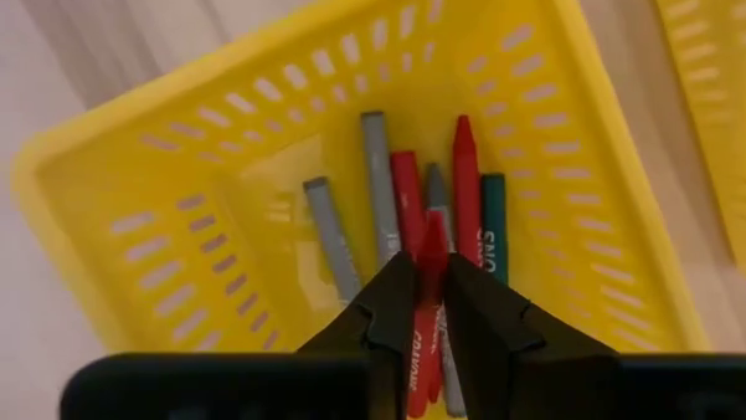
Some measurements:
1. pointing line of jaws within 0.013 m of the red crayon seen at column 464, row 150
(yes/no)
No.
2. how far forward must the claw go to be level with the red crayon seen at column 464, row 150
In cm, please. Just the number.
2.9
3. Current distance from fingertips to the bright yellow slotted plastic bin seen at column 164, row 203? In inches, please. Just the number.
2.8
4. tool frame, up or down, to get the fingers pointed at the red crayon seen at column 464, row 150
up
